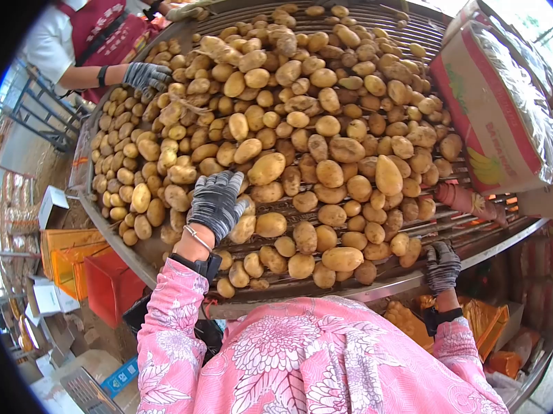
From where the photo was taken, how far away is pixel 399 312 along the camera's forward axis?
1.02 metres

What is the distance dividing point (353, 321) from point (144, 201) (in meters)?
0.47

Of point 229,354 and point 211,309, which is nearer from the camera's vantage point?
point 229,354

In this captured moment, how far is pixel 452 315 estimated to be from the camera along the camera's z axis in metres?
0.26

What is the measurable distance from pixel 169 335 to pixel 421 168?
54.3cm

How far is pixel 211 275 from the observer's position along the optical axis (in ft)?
1.16

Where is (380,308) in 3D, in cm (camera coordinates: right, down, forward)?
(66.4, 66.8, 114.6)

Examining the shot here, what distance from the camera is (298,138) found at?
40.8 cm

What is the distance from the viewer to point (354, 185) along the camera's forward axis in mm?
382

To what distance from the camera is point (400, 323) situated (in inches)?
40.24

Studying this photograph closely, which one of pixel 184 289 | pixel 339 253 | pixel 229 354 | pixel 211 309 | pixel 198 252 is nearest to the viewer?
pixel 229 354

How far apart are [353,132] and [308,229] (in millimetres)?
214

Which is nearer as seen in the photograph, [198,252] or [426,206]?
[198,252]

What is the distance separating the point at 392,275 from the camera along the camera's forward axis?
15.44 inches

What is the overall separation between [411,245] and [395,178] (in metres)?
0.15

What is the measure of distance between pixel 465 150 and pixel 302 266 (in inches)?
20.80

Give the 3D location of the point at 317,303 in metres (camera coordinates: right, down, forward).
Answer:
(0.057, 0.141, 0.281)

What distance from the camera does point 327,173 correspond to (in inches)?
14.80

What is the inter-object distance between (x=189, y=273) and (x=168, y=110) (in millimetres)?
354

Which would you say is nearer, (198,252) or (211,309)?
(198,252)

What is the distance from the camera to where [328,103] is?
0.38 meters

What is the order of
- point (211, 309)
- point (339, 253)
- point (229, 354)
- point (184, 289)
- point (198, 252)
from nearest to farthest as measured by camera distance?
point (229, 354) → point (184, 289) → point (198, 252) → point (339, 253) → point (211, 309)

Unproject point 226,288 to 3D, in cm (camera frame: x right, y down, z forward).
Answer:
(-10.9, 17.1, 41.6)
